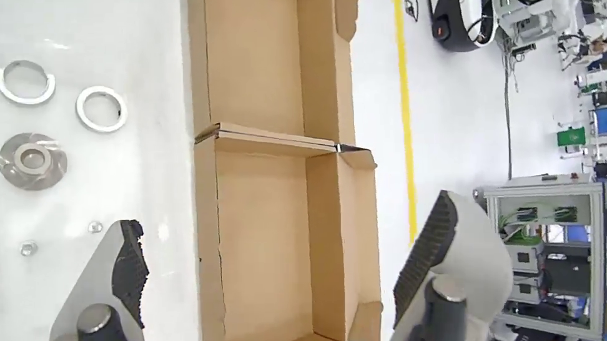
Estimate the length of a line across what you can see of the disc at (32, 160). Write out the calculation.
Actual size ≈ 5.7 cm
Opposite edges: (32, 133), (32, 191)
Apparent size = 191 − 133 = 58 px
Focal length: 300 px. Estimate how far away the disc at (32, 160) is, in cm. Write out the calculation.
Distance = focal length × actual size / apparent size = 300 × 5.7 / 58 = 29.5 cm
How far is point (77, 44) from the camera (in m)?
0.318
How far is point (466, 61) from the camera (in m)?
2.801
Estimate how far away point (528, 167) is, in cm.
409.9
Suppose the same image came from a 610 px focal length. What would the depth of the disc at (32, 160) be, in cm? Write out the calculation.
Distance = focal length × actual size / apparent size = 610 × 5.7 / 58 = 59.9 cm
